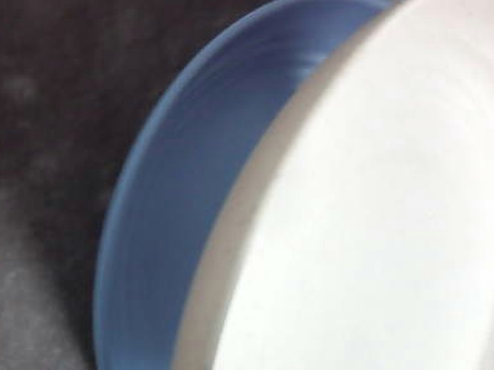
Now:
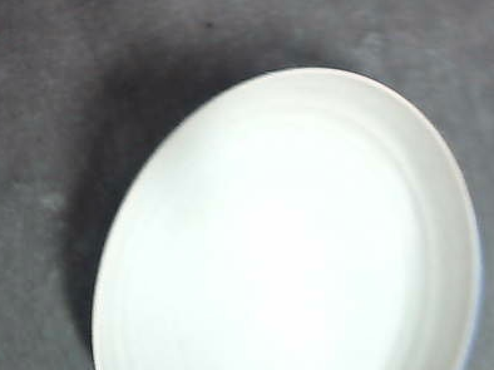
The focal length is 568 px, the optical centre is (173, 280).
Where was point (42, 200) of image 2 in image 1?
[2, 81]
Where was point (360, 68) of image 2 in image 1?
hidden
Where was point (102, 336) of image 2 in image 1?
moved
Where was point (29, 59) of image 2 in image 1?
out of view
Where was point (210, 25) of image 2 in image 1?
out of view
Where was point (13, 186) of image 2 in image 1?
out of view
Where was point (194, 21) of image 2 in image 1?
out of view
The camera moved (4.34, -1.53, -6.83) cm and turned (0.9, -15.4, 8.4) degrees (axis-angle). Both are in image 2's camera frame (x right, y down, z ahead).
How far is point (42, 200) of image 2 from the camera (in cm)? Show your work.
Match in image 1: (2, 81)
Lens distortion: small
Without the rotation = (2, 81) rotated by (-0.9, 15.4, -8.4) degrees = (135, 115)
Disparity in x = 135 - 42 = 93 px
Pixels from centre = 135 - 173 = -38 px
Depth = (focal length * move right - pixels from centre * move ahead) / disparity = (568 * 4.34 - (-38) * (-6.83)) / 93 = (2465.12 - 259.54) / 93 = 2205.58 / 93 = 23.7 cm
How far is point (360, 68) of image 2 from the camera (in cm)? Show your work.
Match in image 1: hidden, so can't triangulate
Estimated depth ~ 28.2 cm
